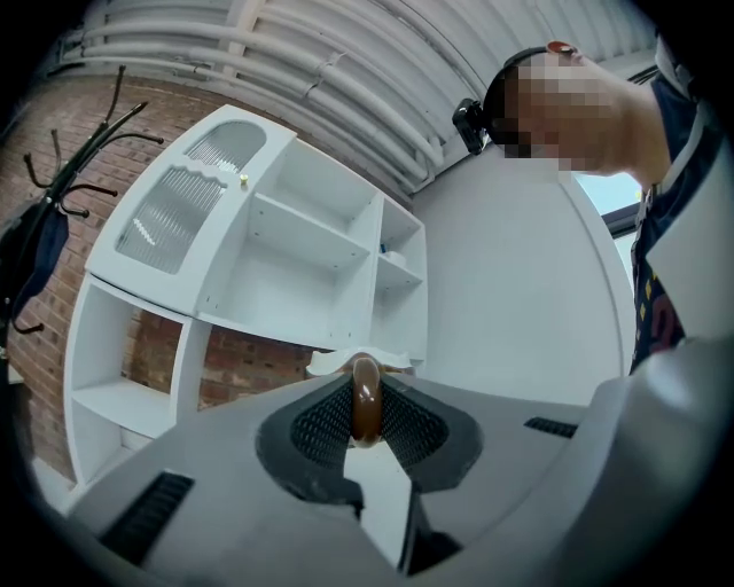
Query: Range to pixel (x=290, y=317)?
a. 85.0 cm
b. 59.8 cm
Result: b
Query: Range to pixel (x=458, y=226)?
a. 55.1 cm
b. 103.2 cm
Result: b
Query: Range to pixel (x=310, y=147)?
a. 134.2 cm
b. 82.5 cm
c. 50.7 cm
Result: c
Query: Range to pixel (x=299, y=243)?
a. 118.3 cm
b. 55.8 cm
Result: b
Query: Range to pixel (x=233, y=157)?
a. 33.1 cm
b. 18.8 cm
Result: a
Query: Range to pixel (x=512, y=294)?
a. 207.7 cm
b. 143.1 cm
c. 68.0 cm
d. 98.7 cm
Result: c
